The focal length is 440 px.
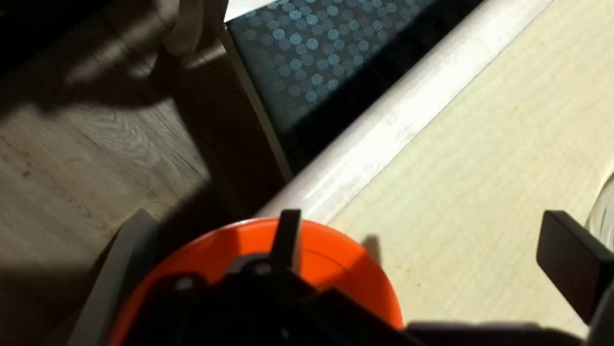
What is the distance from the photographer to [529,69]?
28.2cm

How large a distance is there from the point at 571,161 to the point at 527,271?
3.31 inches

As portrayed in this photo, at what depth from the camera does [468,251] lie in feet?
0.918

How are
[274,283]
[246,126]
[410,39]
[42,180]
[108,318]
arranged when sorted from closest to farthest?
[274,283], [108,318], [410,39], [42,180], [246,126]

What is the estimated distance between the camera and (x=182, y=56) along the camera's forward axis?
89.8 cm

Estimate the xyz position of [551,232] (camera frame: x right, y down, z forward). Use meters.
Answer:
(0.083, 0.020, 0.144)

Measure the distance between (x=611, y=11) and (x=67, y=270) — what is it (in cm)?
102.3

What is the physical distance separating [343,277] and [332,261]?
0.041ft

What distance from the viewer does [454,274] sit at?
0.278 m

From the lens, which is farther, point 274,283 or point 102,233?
point 102,233

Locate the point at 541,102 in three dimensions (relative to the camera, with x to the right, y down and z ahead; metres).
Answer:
(0.159, -0.047, 0.288)

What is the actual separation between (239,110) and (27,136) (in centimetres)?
42.4

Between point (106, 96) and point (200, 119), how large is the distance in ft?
0.634

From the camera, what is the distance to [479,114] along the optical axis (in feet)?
0.894

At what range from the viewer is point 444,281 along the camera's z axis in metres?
0.275

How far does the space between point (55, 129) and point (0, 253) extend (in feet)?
0.878

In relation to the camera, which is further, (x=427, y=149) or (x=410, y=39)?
(x=410, y=39)

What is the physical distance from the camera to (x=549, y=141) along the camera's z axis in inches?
11.53

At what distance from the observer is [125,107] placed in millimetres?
967

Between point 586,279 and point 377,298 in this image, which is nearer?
point 586,279

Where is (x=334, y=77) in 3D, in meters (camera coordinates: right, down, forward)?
(0.037, -0.125, 0.576)

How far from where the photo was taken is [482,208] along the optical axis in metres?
0.280

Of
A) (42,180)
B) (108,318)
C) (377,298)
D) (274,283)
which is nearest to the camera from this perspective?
(274,283)
